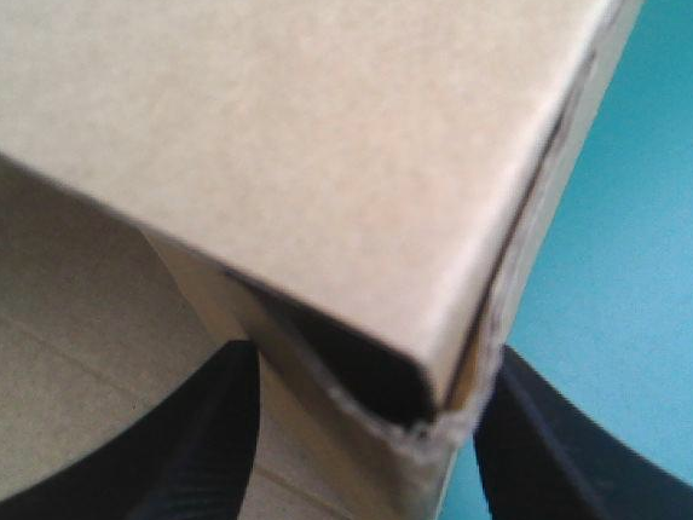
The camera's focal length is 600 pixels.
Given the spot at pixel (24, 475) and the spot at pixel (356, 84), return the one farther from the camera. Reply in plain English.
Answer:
Between the spot at pixel (356, 84) and the spot at pixel (24, 475), the one that lies farther from the camera is the spot at pixel (24, 475).
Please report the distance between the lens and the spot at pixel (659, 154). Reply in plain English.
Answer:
The depth at the spot at pixel (659, 154) is 27.1 cm.
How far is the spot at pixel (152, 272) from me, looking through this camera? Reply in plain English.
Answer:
From the look of it, the spot at pixel (152, 272) is 27.1 cm from the camera.
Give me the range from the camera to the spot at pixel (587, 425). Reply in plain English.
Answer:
The z-distance from the camera to the spot at pixel (587, 425) is 8.9 cm.
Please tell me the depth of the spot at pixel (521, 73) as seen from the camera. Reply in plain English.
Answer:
In camera coordinates, the spot at pixel (521, 73) has a depth of 6.9 cm.
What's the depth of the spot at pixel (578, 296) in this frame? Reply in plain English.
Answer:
The camera is separated from the spot at pixel (578, 296) by 24.9 cm.
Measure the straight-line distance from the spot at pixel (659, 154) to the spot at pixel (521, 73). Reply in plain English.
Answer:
The vector from the spot at pixel (659, 154) to the spot at pixel (521, 73) has a length of 23.9 cm.
